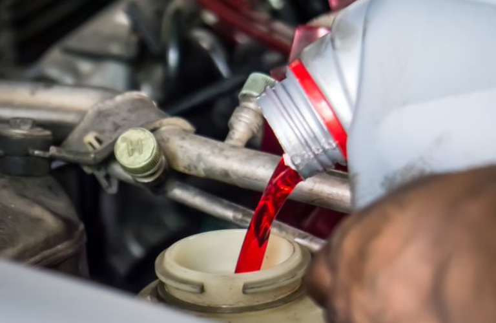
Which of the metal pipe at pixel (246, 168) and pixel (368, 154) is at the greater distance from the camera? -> the metal pipe at pixel (246, 168)
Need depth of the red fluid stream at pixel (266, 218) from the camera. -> 49.6 centimeters
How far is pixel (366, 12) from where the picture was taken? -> 43.9 centimeters
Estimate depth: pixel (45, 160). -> 58.7 centimeters
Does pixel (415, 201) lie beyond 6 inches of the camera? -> yep
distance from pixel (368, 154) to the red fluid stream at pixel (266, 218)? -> 8.8 centimeters
